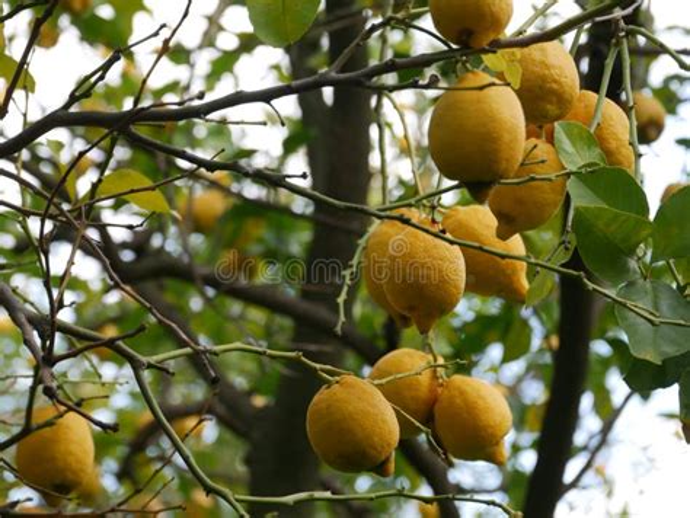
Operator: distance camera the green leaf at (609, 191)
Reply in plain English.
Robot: The camera sees the green leaf at (609, 191) at a depth of 1.17m.
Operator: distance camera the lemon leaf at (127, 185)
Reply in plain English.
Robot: The camera sees the lemon leaf at (127, 185) at a depth of 1.34m.
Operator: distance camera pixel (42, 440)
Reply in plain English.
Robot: The camera sees pixel (42, 440) at a depth of 1.32m.
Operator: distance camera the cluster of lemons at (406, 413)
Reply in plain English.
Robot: The camera sees the cluster of lemons at (406, 413) at a depth of 1.27m.
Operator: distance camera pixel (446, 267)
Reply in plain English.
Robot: The camera sees pixel (446, 267) at a depth of 1.22m.
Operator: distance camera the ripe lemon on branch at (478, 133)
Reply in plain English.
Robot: The camera sees the ripe lemon on branch at (478, 133) at a depth of 1.12m.
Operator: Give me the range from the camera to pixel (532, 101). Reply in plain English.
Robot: Pixel (532, 101) appears at a camera distance of 1.21m.
